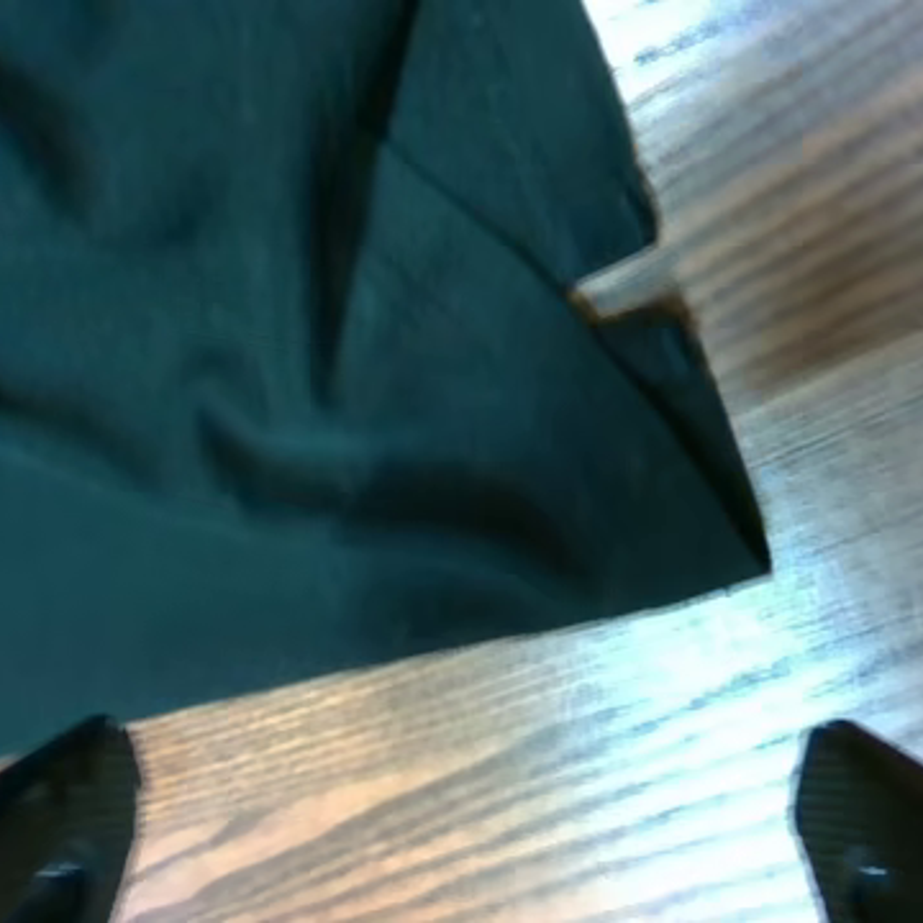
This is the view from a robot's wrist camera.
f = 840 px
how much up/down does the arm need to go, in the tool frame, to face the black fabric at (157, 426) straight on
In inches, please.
up 0.4 inches
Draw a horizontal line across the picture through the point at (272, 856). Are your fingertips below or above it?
above
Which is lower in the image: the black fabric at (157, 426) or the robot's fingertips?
the robot's fingertips
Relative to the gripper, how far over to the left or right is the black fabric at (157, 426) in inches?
left 2.4 inches
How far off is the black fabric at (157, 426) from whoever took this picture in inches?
6.4 inches
